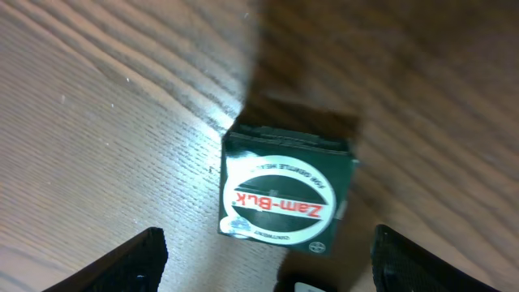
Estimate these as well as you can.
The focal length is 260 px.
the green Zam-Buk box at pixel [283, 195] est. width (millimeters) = 61
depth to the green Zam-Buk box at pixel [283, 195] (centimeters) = 12.9
